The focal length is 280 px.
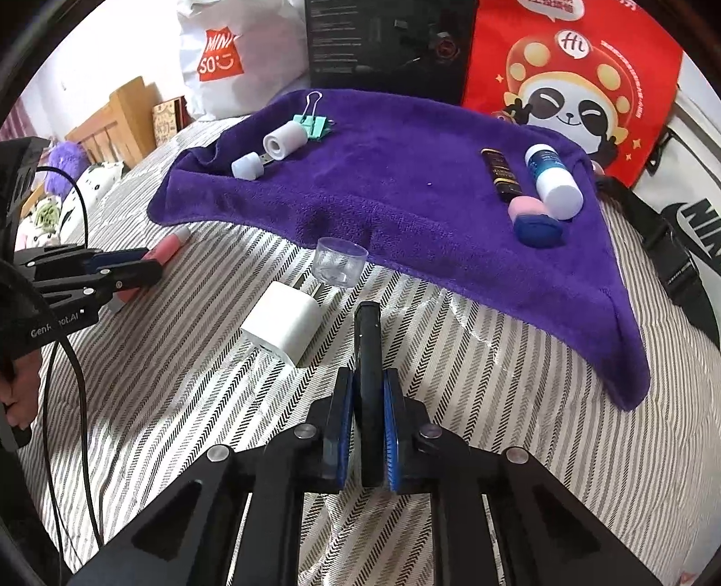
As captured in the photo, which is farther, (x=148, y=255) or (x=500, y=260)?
(x=148, y=255)

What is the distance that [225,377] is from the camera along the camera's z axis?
5.02 inches

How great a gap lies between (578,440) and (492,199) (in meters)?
0.176

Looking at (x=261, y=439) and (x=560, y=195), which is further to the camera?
(x=560, y=195)

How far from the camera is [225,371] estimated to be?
0.130 meters

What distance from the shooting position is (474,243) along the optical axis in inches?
4.81

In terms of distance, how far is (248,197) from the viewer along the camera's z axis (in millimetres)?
161

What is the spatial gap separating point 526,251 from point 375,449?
151mm

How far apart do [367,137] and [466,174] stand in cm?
10.6

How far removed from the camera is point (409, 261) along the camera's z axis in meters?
0.147

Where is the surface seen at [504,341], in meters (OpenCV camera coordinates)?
(0.075, 0.025, 0.132)

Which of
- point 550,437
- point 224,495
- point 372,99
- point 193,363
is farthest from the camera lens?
point 372,99

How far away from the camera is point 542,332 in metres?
0.133

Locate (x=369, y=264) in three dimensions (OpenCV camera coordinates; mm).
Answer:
(5, -16, 162)

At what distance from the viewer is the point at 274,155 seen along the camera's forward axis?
0.230m

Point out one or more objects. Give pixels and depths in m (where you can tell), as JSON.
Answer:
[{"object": "white charger cube", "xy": [284, 325], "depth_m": 0.117}, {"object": "clear plastic cup", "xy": [341, 261]}]

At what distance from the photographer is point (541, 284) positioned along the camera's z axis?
0.114 meters

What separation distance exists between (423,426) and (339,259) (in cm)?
10.7
